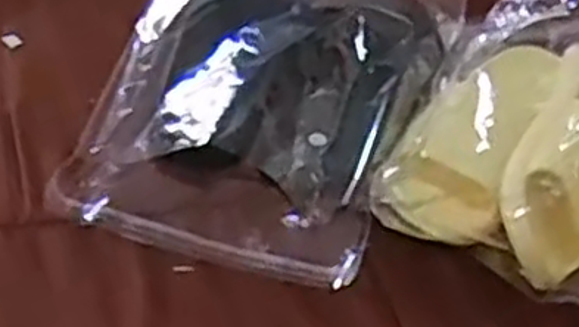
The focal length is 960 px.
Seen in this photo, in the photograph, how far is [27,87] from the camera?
2.714 feet

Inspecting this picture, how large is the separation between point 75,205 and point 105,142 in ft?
0.21

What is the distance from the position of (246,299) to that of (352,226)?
113 millimetres

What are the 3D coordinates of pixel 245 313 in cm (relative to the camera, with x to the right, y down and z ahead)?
(-3.1, 10.4, 66.5)

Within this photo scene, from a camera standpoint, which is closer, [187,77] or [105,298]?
[105,298]

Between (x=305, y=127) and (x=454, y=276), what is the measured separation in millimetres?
166

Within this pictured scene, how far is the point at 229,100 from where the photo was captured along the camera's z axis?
76.5 centimetres

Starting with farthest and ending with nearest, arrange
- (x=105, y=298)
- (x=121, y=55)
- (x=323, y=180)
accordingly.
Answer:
(x=121, y=55) > (x=323, y=180) > (x=105, y=298)

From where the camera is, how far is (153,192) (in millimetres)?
733

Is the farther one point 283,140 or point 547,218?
point 283,140

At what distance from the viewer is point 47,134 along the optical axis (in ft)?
2.57

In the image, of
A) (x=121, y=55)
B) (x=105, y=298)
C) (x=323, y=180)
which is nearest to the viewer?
(x=105, y=298)

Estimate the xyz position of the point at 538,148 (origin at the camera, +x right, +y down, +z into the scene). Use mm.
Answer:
(182, -11, 713)

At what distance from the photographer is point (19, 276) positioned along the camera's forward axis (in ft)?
2.19

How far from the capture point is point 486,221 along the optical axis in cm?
73.2

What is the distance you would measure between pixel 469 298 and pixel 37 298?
12.35 inches

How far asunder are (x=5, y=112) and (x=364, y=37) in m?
0.31

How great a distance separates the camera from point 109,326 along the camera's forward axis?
649 millimetres

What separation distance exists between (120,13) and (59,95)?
5.00 inches

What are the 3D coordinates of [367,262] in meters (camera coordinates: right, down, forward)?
(0.059, 0.075, 0.722)

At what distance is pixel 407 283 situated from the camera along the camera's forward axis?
71.8 centimetres

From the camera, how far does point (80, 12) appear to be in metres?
0.91

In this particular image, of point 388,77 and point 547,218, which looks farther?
point 388,77
